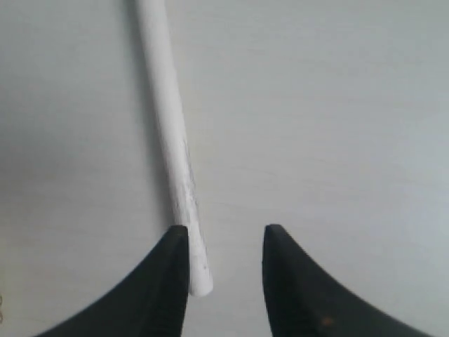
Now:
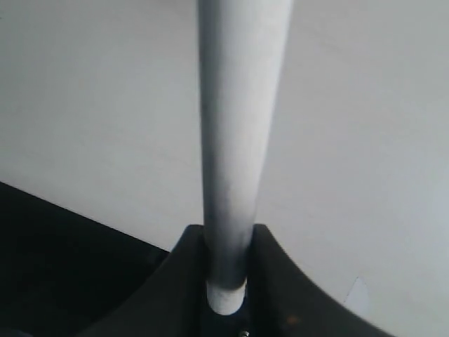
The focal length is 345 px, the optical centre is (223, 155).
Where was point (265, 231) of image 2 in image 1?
on the gripper
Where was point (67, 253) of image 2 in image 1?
out of view
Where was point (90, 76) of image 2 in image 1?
out of view
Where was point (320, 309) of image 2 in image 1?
on the gripper
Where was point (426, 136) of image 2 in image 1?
out of view
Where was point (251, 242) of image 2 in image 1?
on the gripper
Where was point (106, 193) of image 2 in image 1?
out of view
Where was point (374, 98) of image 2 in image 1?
out of view
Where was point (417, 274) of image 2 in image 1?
out of view
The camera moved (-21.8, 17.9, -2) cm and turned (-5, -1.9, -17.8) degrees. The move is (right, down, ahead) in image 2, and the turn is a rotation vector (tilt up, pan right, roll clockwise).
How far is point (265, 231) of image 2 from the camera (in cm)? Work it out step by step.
In image 1: it moves with the camera, so can't triangulate
Depth by eye ≈ 11.0 cm
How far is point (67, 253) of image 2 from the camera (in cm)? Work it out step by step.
In image 1: out of view, so can't triangulate
Depth by eye ≈ 31.9 cm
